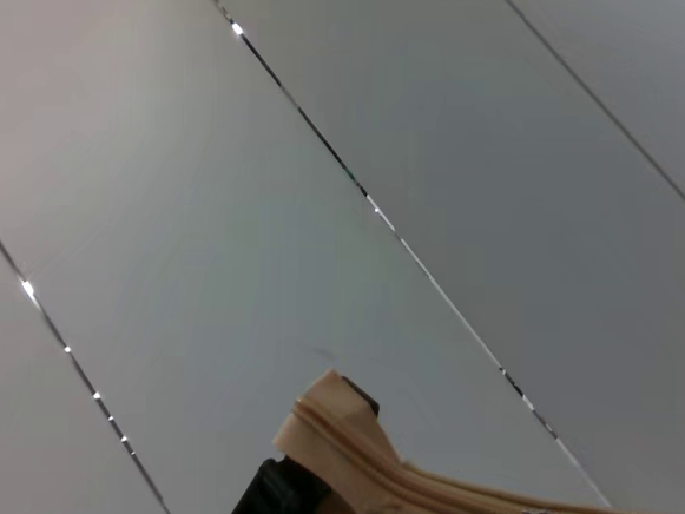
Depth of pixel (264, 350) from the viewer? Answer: ~81.4 centimetres
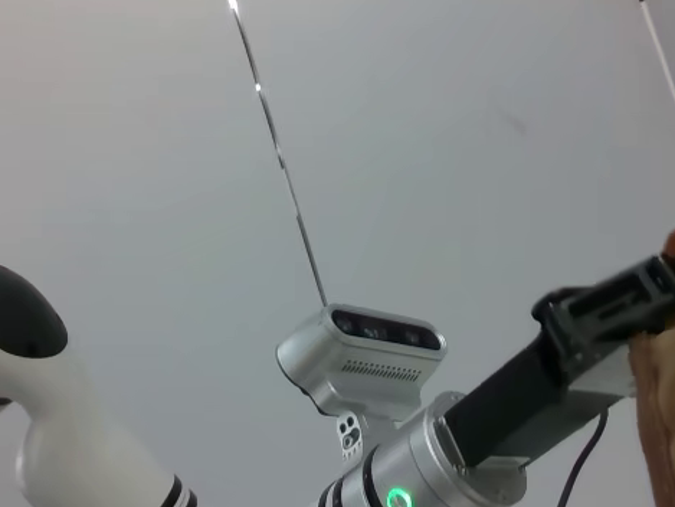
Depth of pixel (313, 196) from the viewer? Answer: ~81.4 centimetres
